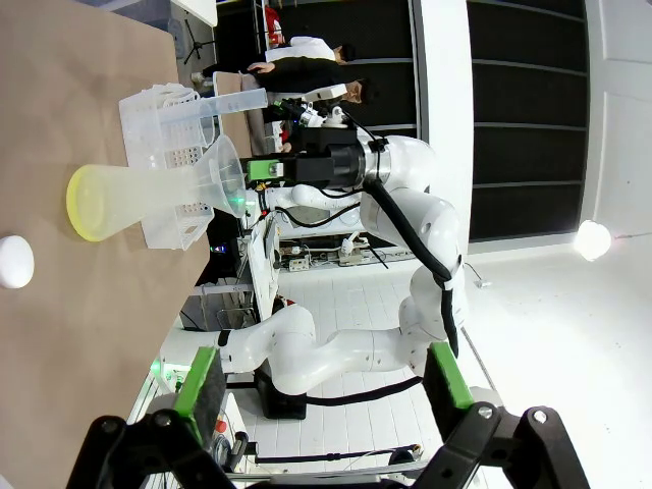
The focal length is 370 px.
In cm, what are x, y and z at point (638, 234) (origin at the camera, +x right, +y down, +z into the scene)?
(418.4, -21.6, 361.3)

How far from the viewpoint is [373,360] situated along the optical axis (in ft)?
2.838

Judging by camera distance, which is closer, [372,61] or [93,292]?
[93,292]

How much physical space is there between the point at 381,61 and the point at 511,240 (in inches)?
126.78

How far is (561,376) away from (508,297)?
1.400 meters

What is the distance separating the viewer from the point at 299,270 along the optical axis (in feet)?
16.887

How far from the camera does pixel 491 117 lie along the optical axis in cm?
437.0

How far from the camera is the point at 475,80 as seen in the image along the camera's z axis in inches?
163.81

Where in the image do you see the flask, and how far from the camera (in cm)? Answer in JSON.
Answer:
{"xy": [144, 194], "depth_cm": 39.6}

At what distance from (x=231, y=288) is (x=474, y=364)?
252.1cm

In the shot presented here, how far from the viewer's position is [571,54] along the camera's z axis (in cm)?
391.9

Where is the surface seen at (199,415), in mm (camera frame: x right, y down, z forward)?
(-40, 53, 107)

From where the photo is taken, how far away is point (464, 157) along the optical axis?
14.961 feet

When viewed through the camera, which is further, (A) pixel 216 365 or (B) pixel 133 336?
(B) pixel 133 336

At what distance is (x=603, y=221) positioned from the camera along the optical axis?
440.7 cm

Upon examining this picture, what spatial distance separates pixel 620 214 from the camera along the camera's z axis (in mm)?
3969

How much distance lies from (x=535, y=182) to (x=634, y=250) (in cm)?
183.0

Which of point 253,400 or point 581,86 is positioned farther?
point 581,86
